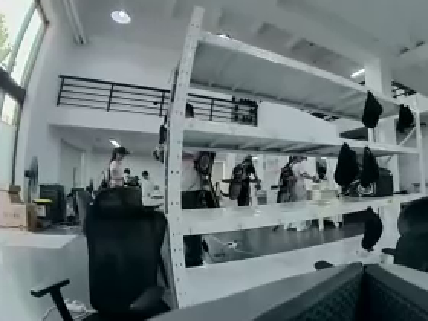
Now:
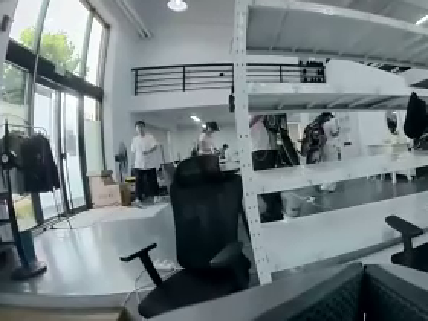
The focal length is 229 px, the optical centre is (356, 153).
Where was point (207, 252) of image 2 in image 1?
[124, 296]
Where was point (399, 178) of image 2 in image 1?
[326, 224]
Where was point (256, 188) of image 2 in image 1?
[183, 229]
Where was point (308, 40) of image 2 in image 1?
[248, 82]
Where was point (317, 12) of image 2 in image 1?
[263, 58]
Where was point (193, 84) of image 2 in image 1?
[118, 105]
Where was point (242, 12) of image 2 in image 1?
[191, 46]
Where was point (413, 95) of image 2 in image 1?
[344, 145]
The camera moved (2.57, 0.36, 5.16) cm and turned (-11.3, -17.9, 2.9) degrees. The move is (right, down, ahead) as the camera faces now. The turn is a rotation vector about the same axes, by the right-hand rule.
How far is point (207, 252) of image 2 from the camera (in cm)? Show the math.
Match in image 1: (124, 296)
Lens distortion: too large to triangulate
Depth by eye ≈ 114.3 cm
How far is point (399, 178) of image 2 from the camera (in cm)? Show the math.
Match in image 1: (326, 224)
Lens distortion: small
Without the rotation = (326, 224) rotated by (11.3, 17.9, -2.9) degrees = (401, 176)
Shift in x = 401 - 399 = 2 px, too small to triangulate
Depth by eye ≈ 462.6 cm
